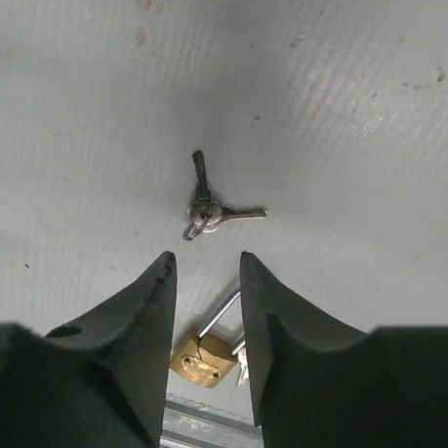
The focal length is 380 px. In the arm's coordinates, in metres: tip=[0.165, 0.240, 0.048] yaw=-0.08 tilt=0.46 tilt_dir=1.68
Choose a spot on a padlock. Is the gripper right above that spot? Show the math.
Padlock: at (205, 357)
Going straight down, the gripper lands at: (215, 226)
Gap right in the picture ~ -0.004 m
Gap up in the picture ~ -0.075 m
Picture right, in the arm's axes = (cos(yaw), sin(yaw)) = (cos(-0.08), sin(-0.08)) = (0.997, -0.080)
Picture up, in the arm's axes = (-sin(yaw), cos(yaw)) = (0.080, 0.997)
Move = gap right * picture right + gap up * picture up = -0.004 * (0.997, -0.080) + (-0.075) * (0.080, 0.997) = (-0.010, -0.074) m
Goal = tip + move = (0.165, 0.240) + (-0.010, -0.074) = (0.155, 0.166) m
Distance to move = sqrt((-0.010)**2 + (-0.074)**2) = 0.075 m
Lined up (within 0.02 m)? 0.075 >= 0.02, so no
